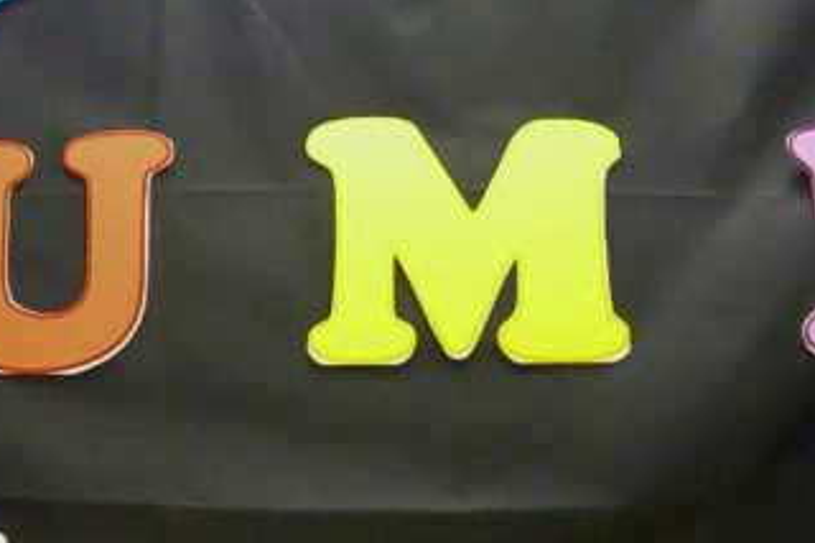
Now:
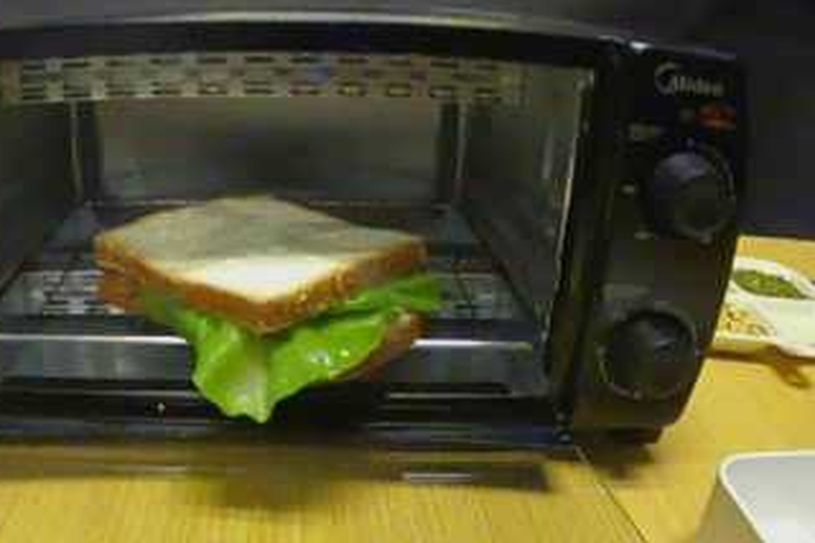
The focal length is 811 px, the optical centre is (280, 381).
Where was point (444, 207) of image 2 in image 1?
out of view
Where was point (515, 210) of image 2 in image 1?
out of view
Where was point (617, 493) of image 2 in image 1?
out of view
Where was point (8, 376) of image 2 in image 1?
out of view
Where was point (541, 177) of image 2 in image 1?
out of view
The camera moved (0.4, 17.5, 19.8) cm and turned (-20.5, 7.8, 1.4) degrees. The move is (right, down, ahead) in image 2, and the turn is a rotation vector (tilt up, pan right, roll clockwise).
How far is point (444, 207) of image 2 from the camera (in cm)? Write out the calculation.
In image 1: out of view, so can't triangulate
Estimated depth ≈ 45.6 cm
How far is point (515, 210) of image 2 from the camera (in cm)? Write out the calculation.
In image 1: out of view, so can't triangulate
Estimated depth ≈ 33.1 cm
